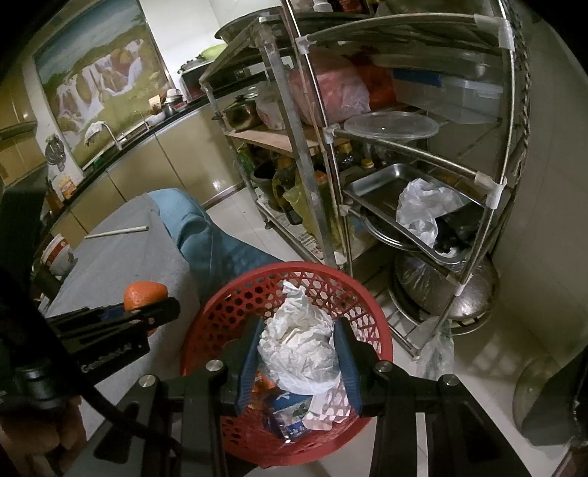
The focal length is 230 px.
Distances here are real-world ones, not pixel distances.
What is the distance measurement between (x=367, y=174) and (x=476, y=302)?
42.3 cm

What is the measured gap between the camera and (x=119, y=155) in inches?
44.75

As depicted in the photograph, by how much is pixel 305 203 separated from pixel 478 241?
0.491 meters

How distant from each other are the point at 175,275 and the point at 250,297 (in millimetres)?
109

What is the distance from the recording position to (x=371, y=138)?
32.1 cm

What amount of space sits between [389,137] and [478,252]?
211 mm

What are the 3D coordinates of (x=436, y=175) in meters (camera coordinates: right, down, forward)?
(0.402, -0.188, 0.549)

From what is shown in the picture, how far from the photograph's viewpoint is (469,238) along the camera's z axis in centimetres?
29.7

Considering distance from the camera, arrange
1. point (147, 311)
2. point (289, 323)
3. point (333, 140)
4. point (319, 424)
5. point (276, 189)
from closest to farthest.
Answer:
point (289, 323)
point (147, 311)
point (319, 424)
point (333, 140)
point (276, 189)

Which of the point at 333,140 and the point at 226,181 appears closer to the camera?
the point at 333,140

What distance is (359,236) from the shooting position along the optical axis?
718 mm

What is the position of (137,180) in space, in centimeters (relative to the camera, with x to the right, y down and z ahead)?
(-106.2, -42.3, 128.2)

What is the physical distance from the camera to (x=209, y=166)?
4.968 feet

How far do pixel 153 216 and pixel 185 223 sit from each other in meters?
0.132

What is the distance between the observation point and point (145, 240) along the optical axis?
1.210 feet

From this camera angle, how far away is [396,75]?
39.5cm

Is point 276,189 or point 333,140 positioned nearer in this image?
point 333,140

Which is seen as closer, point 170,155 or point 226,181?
point 170,155

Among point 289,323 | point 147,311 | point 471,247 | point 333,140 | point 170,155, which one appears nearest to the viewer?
point 289,323

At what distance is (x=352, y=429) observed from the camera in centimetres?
13.8

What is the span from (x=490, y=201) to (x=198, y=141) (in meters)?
1.602

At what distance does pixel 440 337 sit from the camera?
0.411m

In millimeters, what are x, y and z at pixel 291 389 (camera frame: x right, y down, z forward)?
(-1, 71, 92)
